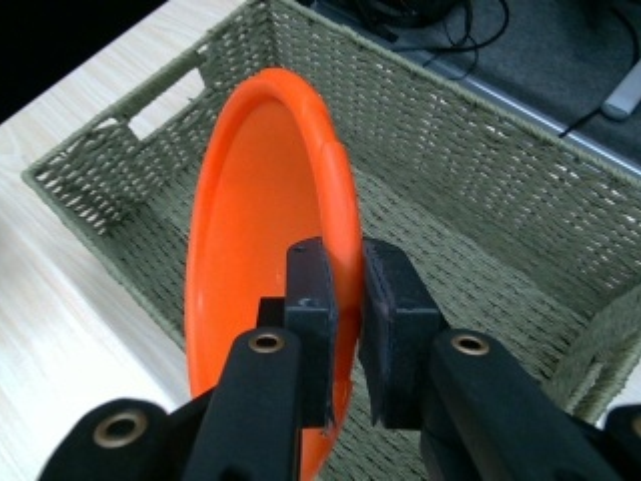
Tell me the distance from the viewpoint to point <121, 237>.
41.3 cm
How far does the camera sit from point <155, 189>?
42.9 cm
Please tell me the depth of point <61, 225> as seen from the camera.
43.2 cm
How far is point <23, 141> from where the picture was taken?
48.6 cm
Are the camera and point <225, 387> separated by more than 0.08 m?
No
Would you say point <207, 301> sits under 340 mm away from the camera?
Yes
